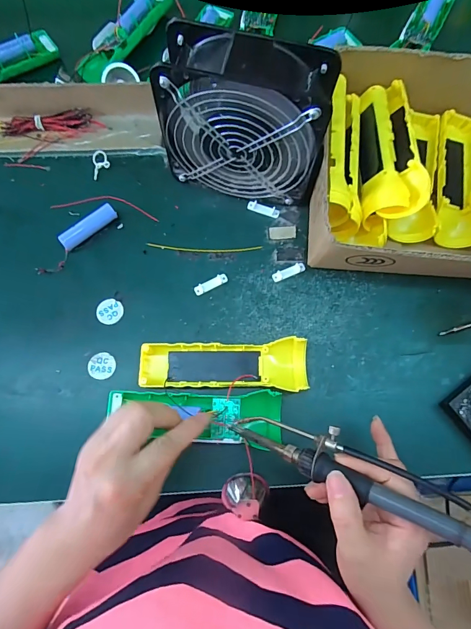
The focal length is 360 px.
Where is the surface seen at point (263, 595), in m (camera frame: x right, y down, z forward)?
(0.017, 0.174, 0.222)

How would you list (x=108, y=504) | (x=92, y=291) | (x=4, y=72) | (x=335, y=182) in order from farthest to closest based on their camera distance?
(x=4, y=72)
(x=92, y=291)
(x=335, y=182)
(x=108, y=504)

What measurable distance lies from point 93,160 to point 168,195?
10.1cm

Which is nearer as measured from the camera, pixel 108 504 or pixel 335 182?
pixel 108 504

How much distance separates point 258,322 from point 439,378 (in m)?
0.196

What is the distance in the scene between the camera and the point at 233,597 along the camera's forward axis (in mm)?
213

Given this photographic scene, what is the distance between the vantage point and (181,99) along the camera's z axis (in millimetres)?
304

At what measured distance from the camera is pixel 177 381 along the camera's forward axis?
0.351 metres

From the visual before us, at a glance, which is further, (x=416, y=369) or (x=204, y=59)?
(x=416, y=369)

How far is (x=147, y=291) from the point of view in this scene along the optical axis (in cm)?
39.1

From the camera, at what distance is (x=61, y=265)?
1.296ft

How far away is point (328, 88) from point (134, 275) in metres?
0.258

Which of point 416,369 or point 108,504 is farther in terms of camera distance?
point 416,369

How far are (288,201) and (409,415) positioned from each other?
26.1cm

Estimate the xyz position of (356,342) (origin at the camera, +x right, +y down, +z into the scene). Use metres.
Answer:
(0.126, 0.030, 0.376)

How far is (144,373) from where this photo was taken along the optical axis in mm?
352

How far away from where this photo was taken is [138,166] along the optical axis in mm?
433

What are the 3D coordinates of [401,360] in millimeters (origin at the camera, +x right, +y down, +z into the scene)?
(173, 48, 375)

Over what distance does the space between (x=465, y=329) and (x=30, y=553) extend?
43.7cm

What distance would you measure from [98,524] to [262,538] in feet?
0.444

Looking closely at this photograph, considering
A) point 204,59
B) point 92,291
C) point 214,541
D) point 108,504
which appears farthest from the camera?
point 92,291

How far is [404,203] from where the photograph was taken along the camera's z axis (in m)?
0.345

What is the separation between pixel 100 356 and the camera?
1.209ft
